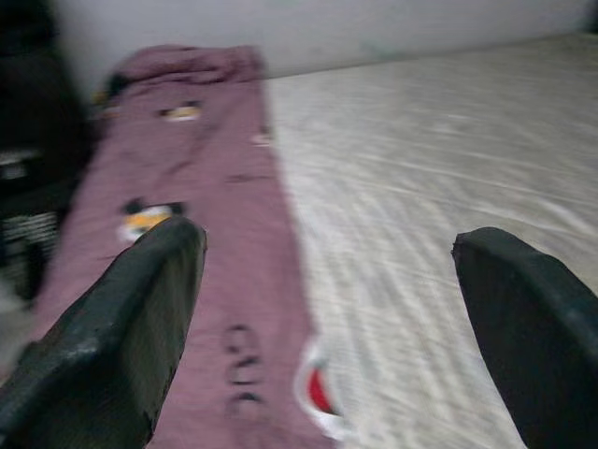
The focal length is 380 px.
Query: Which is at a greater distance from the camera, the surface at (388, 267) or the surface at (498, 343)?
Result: The surface at (388, 267).
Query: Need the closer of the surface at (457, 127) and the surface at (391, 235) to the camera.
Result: The surface at (391, 235).
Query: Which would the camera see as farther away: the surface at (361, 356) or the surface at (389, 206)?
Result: The surface at (389, 206).
